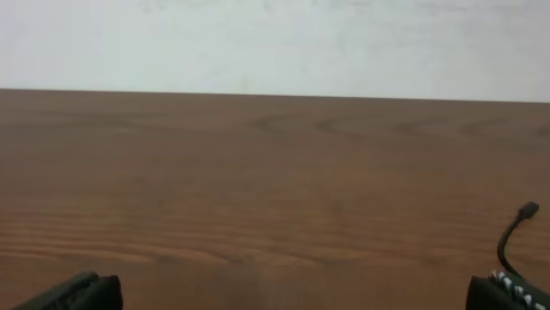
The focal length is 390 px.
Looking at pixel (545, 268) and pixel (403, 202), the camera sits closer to pixel (545, 268).
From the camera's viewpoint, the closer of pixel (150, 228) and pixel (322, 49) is pixel (150, 228).
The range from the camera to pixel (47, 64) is 60.2 cm.
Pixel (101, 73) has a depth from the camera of 60.9 cm.
